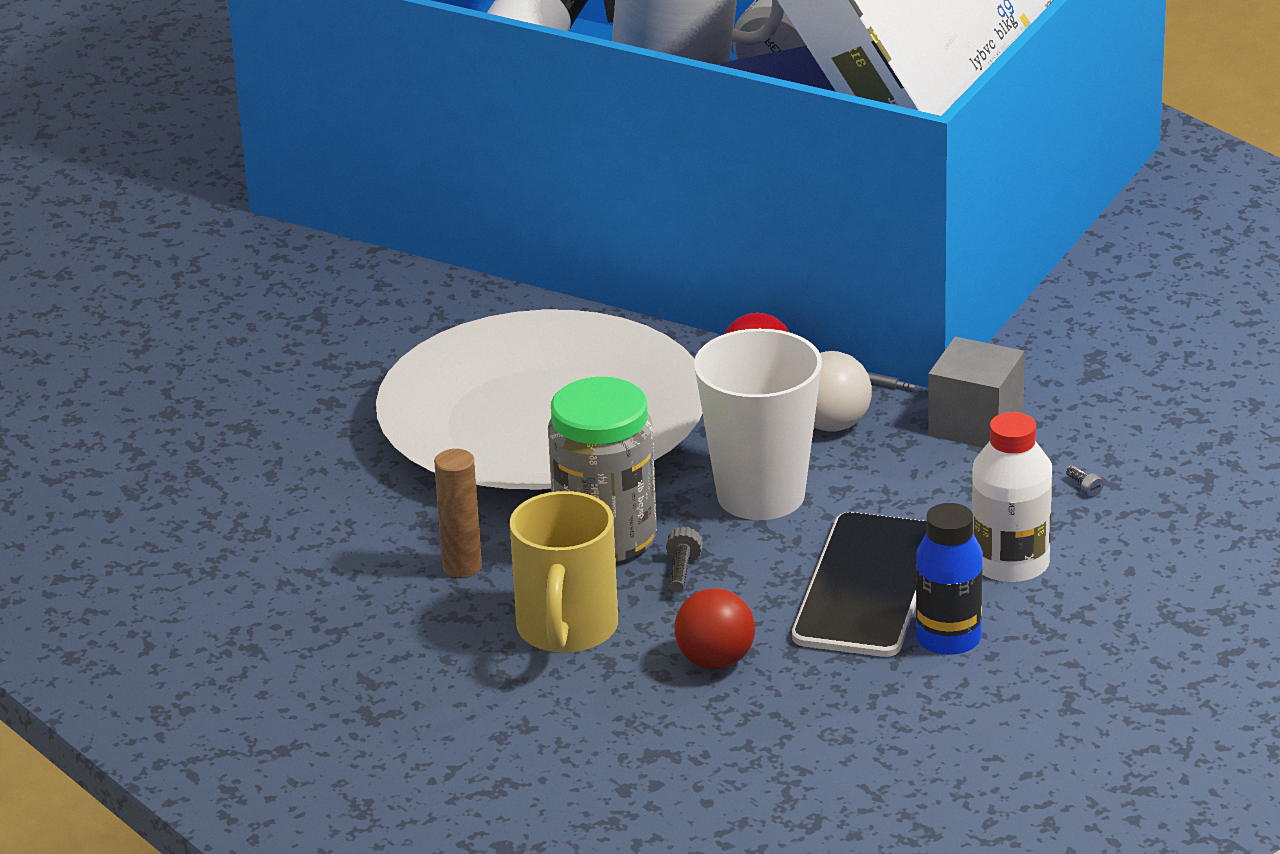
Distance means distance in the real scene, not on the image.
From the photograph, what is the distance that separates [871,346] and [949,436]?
0.106 metres

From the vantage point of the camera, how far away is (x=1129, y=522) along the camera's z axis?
2.661 metres

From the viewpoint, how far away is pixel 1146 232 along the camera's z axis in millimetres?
2984

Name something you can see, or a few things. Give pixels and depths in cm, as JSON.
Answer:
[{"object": "bottle", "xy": [949, 582], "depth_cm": 251.1}, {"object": "cube", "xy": [973, 390], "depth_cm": 272.2}]

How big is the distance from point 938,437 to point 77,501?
0.606 metres

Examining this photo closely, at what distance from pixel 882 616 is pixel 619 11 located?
57.9cm

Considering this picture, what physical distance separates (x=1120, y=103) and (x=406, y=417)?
0.624 meters

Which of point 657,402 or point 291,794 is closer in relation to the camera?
point 291,794

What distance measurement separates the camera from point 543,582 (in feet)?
8.307

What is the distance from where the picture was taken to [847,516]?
2.665 meters

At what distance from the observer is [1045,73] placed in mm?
2830

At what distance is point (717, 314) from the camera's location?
113.17 inches

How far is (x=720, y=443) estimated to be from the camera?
2650 mm

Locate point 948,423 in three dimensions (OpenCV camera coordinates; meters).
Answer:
(0.217, -0.002, 2.746)

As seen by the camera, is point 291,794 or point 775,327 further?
point 775,327

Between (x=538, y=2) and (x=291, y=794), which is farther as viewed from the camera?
(x=538, y=2)

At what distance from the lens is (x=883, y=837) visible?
2389 millimetres

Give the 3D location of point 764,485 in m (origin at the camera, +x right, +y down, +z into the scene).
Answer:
(0.085, 0.040, 2.659)
